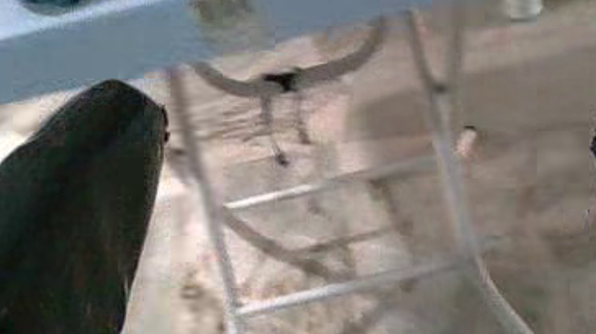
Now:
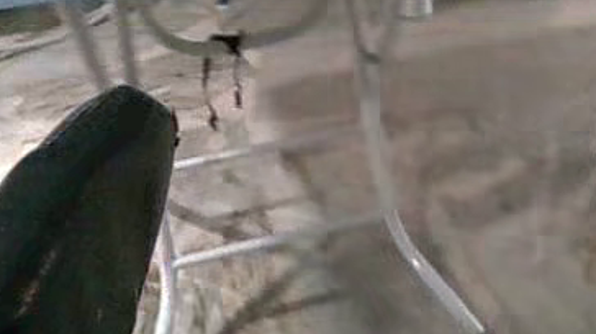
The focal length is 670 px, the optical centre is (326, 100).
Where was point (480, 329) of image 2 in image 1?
out of view
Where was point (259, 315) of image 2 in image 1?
out of view
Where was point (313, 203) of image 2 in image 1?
[399, 236]
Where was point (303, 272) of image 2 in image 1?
[384, 316]
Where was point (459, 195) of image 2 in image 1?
[563, 227]
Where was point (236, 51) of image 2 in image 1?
[291, 89]
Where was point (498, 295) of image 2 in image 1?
out of view
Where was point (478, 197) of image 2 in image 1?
[586, 229]
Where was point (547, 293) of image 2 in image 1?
out of view
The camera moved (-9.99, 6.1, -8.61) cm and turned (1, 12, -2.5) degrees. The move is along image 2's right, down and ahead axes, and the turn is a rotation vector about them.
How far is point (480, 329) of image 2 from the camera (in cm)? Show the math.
Match in image 1: out of view, so can't triangulate
Estimated depth ≈ 96.1 cm
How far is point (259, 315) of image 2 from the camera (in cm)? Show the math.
Match in image 1: out of view, so can't triangulate
Estimated depth ≈ 102.6 cm
